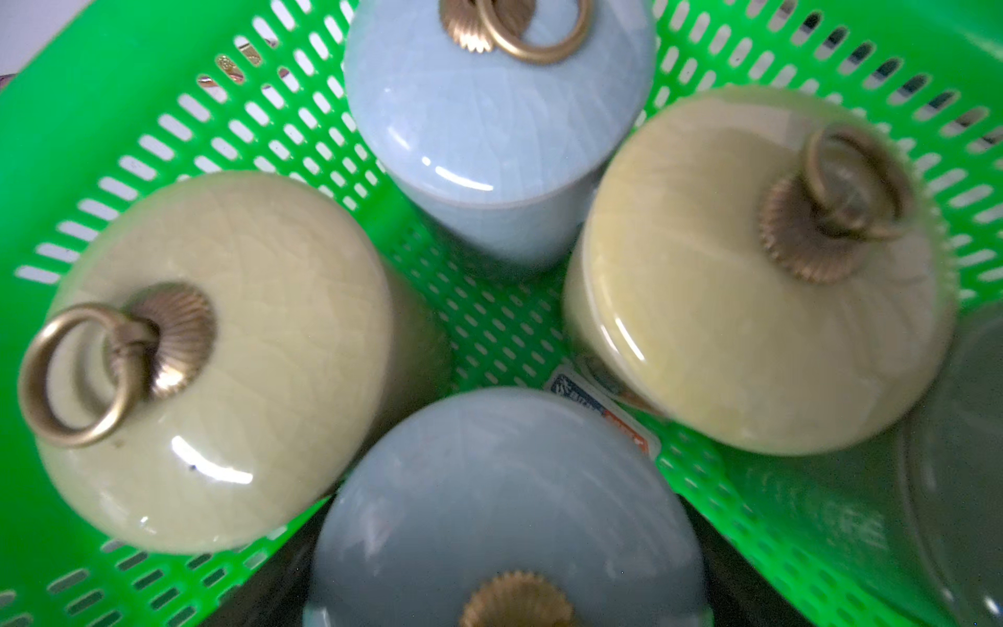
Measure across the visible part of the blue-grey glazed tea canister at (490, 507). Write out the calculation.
Actual span ≈ 7.1 cm
Edges: (332, 507), (681, 507)
Span in the image = 681 - 332 = 349 px
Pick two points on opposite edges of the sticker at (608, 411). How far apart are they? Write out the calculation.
Actual span ≈ 5.5 cm
Edges: (552, 375), (660, 445)
Span in the image = √((660 - 552)² + (445 - 375)²) = 129 px
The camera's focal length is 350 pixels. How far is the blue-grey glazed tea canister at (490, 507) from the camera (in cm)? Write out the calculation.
Depth = focal length · actual span / span in the image = 350 · 7.1 / 349 = 7.1 cm
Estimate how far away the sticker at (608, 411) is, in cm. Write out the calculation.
Depth = focal length · actual span / span in the image = 350 · 5.5 / 129 = 14.9 cm
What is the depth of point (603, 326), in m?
0.08
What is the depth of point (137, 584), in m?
0.10
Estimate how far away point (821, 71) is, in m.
0.10
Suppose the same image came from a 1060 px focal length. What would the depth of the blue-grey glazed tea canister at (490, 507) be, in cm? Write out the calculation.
Depth = focal length · actual span / span in the image = 1060 · 7.1 / 349 = 21.6 cm
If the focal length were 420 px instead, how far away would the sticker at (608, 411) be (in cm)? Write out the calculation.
Depth = focal length · actual span / span in the image = 420 · 5.5 / 129 = 17.9 cm
